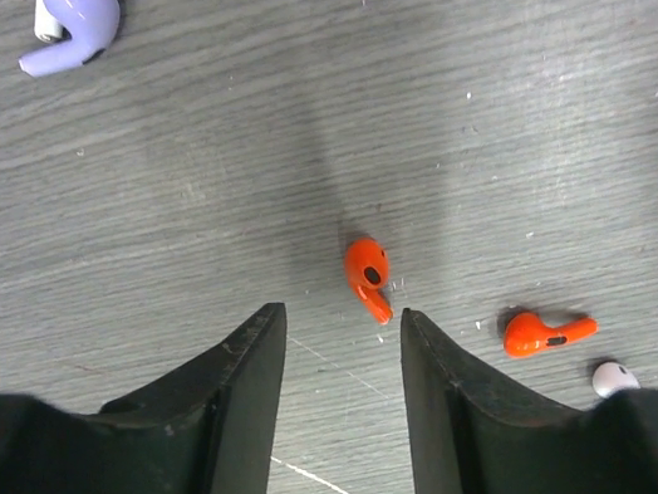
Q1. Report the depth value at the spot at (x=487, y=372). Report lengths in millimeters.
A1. Roughly 92 millimeters.

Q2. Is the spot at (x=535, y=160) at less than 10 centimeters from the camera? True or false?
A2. False.

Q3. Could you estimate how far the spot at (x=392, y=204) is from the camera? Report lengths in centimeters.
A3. Roughly 15.1 centimeters.

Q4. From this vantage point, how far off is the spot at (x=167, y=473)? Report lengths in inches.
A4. Roughly 2.1 inches.

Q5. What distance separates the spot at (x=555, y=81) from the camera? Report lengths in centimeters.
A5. Roughly 13.4 centimeters.

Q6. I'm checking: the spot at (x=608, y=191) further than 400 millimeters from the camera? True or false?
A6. False.

